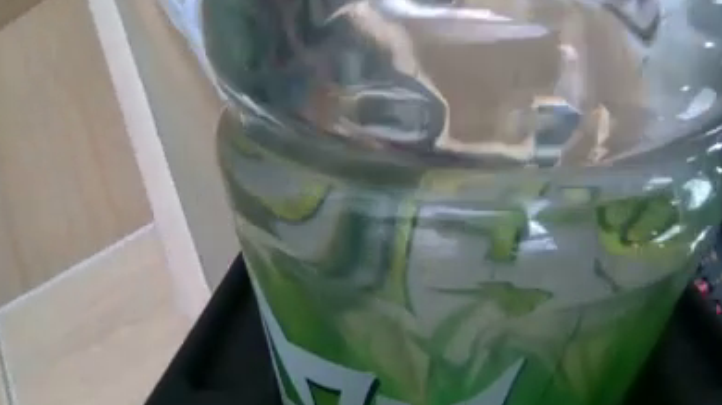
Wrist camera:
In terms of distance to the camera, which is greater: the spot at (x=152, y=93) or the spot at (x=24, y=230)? the spot at (x=24, y=230)
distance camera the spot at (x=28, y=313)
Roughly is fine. approx. 38cm
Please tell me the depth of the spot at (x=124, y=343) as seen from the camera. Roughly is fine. approx. 35cm
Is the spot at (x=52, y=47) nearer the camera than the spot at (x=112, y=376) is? nope
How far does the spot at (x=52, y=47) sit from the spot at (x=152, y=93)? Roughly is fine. approx. 91cm
